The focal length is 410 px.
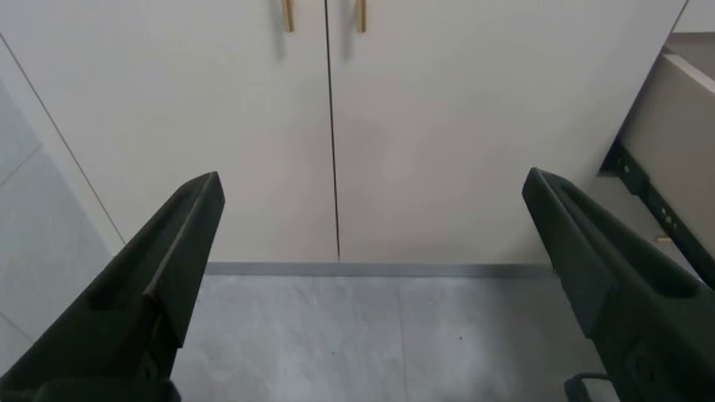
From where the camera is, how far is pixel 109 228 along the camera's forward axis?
0.69m

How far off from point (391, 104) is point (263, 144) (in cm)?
19.0

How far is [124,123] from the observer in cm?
55.6

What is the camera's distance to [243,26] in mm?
471

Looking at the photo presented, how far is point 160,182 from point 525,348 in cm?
69.3

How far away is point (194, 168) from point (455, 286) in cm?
55.6

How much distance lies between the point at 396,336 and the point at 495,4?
1.869ft

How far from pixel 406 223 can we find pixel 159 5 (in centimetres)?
47.2

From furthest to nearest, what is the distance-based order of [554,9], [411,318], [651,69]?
1. [411,318]
2. [651,69]
3. [554,9]

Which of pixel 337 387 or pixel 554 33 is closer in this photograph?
pixel 554 33

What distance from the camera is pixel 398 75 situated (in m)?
0.52

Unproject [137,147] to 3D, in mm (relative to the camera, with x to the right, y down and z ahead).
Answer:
(-321, -79, 582)

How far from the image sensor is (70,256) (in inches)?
25.22

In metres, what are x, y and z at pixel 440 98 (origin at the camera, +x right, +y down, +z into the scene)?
(0.107, -0.136, 0.540)

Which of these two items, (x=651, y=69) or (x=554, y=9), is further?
(x=651, y=69)

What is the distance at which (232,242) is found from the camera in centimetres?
72.7

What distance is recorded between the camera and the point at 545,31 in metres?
0.48

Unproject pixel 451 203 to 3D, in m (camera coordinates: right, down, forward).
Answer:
(0.151, 0.003, 0.671)

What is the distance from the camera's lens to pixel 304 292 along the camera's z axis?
2.734 feet

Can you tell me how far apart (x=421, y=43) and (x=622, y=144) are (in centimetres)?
34.5

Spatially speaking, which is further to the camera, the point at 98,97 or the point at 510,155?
the point at 510,155

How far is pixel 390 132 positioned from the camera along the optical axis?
57.6 cm

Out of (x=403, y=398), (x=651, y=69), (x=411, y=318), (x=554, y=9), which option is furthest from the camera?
(x=411, y=318)
